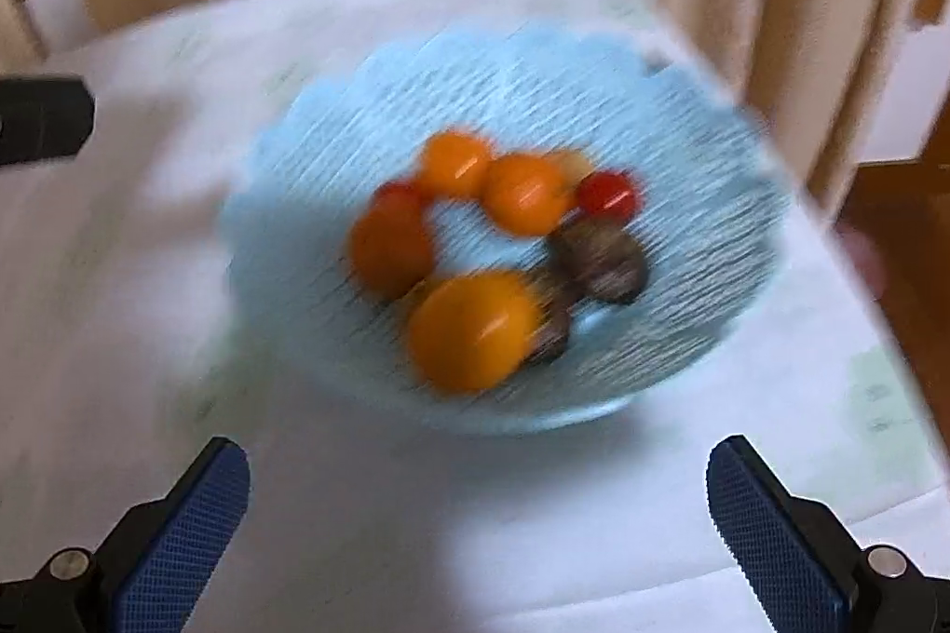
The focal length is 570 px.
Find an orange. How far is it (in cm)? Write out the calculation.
Pixel: (470, 330)
Edge pixels: (415, 364), (533, 297)
Span in pixels = √((533 - 415)² + (364 - 297)²) = 136 px
Real span ≈ 4.3 cm
Distance = focal length × real span / span in pixels = 570 × 4.3 / 136 = 18.0 cm
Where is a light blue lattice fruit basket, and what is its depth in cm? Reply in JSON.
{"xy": [537, 87], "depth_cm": 28.0}
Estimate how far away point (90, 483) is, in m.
0.196
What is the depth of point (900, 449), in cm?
17.5
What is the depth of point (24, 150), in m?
0.089
